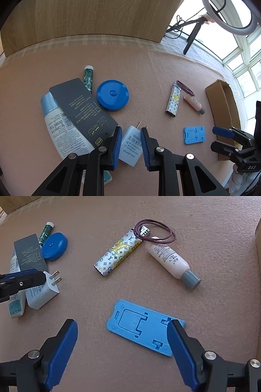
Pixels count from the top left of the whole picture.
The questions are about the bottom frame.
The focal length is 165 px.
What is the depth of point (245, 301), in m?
0.133
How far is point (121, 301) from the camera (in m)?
0.179
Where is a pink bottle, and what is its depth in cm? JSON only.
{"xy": [170, 260], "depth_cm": 16.0}
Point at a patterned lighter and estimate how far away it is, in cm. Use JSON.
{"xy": [117, 252], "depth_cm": 19.8}
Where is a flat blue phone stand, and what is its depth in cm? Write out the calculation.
Location: (142, 326)
Endpoints: (137, 343), (150, 309)
Size in the image = √((150 − 137)² + (343 − 309)²) = 36 px
Real size ≈ 3.7 cm
Depth = focal length × real size ÷ size in the image = 165 × 3.7 ÷ 36 = 17.0 cm
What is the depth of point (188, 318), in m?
0.151
